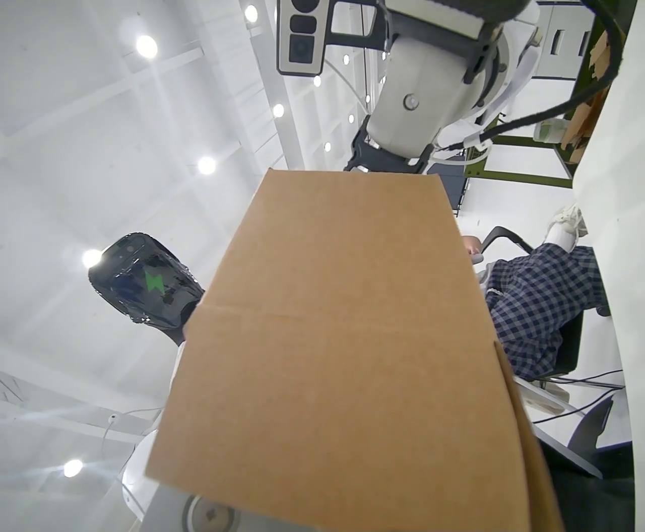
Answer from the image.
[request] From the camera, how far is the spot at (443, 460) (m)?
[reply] Approx. 0.04 meters.
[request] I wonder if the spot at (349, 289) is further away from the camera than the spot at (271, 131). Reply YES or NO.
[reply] NO.
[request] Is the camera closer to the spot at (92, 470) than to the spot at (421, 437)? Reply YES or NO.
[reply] NO.
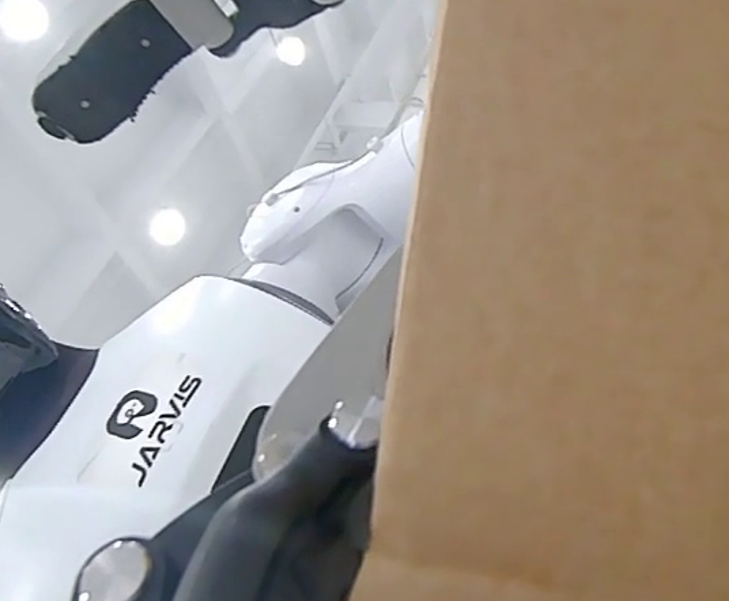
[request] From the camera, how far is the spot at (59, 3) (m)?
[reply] Approx. 4.00 meters.
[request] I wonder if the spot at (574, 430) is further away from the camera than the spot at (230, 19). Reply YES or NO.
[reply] NO.
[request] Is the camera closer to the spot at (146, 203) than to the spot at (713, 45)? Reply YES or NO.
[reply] NO.
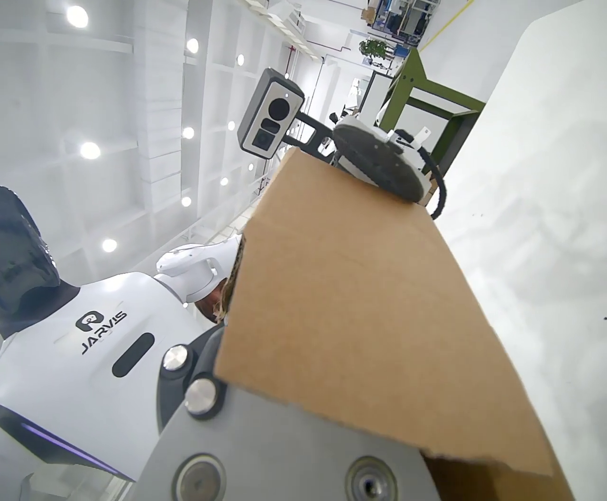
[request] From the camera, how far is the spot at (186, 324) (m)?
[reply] Approx. 0.39 meters.
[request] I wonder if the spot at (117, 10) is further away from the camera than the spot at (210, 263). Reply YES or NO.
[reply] YES.
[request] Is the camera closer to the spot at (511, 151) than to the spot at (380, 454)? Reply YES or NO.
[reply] NO.
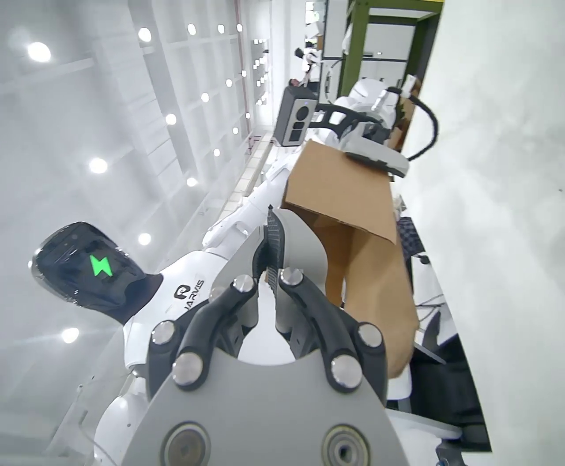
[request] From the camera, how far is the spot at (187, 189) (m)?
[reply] Approx. 5.09 meters.
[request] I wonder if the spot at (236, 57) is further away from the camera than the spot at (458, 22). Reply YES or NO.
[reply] YES.
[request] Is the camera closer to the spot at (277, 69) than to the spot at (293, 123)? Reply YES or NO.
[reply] NO.
